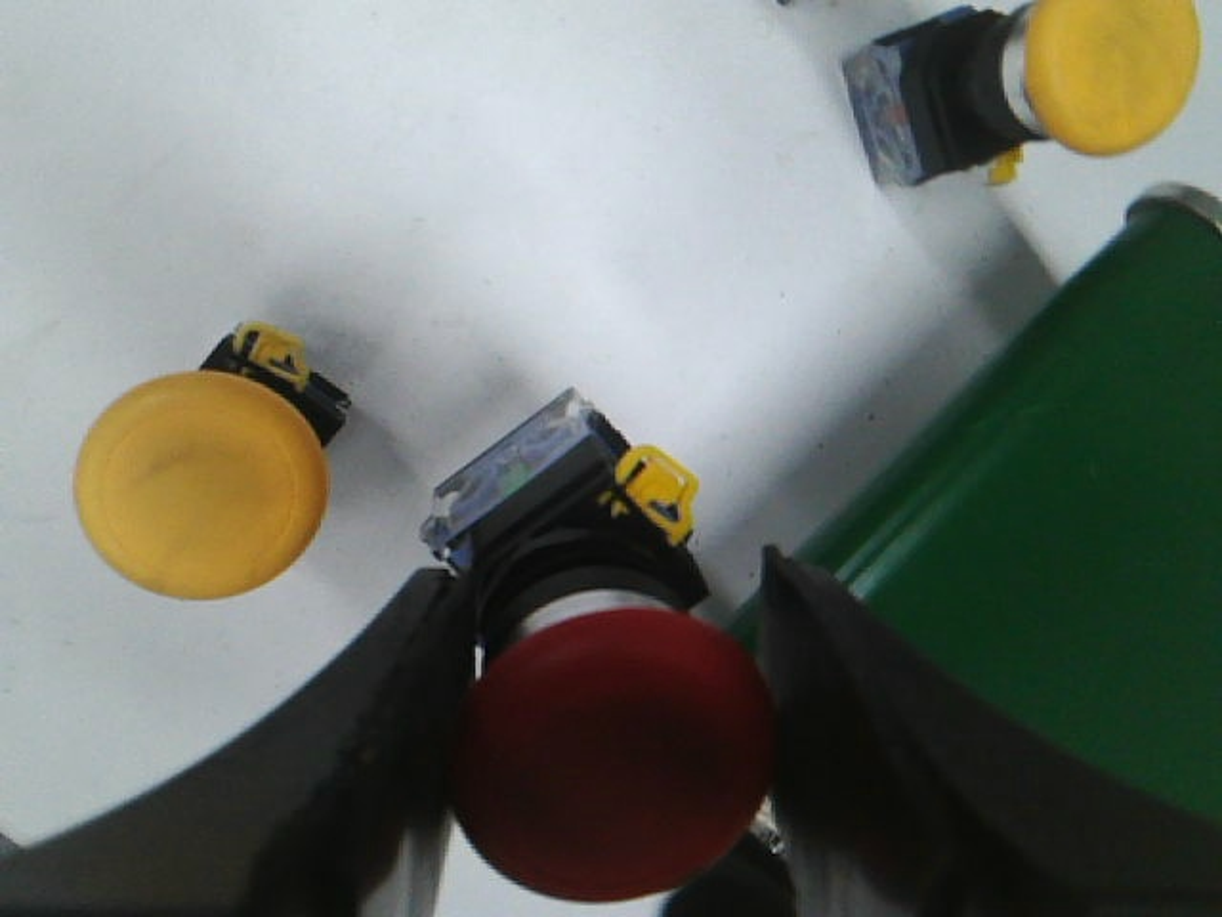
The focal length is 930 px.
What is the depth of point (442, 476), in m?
0.238
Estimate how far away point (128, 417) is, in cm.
14.9
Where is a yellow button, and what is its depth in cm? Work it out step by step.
Pixel: (201, 469)
Endpoints: (201, 371), (201, 597)
Size in pixels = 597 − 371 = 226 px
True size ≈ 3.7 cm
Distance from the camera = focal length × true size ÷ size in pixels = 930 × 3.7 ÷ 226 = 15.2 cm
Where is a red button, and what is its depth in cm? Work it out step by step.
Pixel: (613, 763)
Endpoints: (457, 755), (772, 755)
Size in pixels = 772 − 457 = 315 px
True size ≈ 3.7 cm
Distance from the camera = focal length × true size ÷ size in pixels = 930 × 3.7 ÷ 315 = 10.9 cm
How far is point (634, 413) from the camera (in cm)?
24.7
